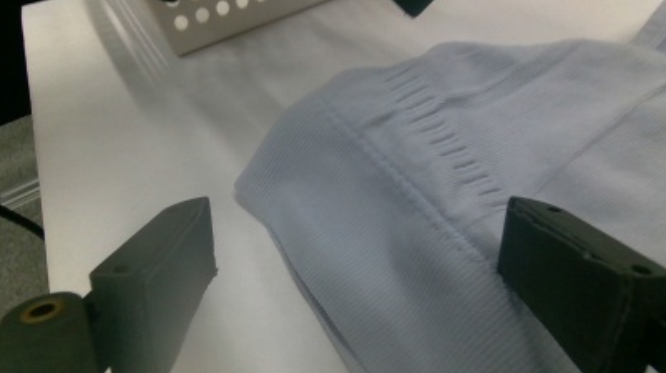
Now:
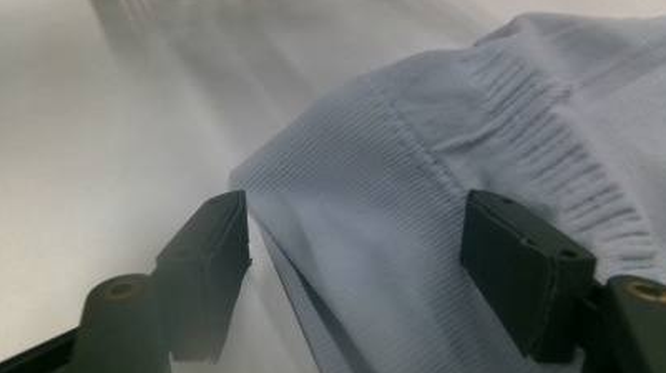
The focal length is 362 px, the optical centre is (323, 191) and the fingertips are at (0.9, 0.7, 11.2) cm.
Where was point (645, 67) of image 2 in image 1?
[528, 77]
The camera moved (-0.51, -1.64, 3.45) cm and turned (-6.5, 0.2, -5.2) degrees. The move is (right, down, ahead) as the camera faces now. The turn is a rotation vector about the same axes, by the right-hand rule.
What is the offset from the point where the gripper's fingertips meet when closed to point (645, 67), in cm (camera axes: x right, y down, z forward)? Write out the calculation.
In image 1: (528, 77)
Lens distortion: small
With the camera's turn undone = (528, 77) rotated by (6.5, -0.2, 5.2) degrees = (546, 51)
Shift in x = 546 - 645 = -99 px
Pixels from centre = 546 - 323 = 223 px
Depth = (focal length * move right - pixels from centre * move ahead) / shift = (362 * (-0.51) - 223 * 3.45) / (-99) = (-184.62 - 769.35) / (-99) = -953.97 / (-99) = 9.6 cm
Right of the camera ≈ 8.7 cm
Down from the camera ≈ -3.4 cm
From the fingertips = (right, down, depth) - fingertips = (8.7, -3.4, 9.6) - (0.9, 0.7, 11.2) = (7.8, -4.1, -1.6) cm
Is that point where the fingertips would close? no
